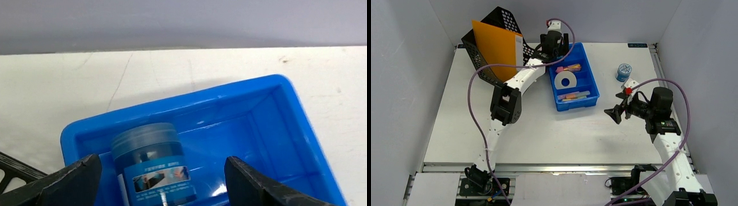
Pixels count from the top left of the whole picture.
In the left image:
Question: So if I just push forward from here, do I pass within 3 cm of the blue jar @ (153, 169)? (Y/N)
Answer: N

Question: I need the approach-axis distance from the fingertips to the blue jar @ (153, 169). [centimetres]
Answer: 2.2 cm

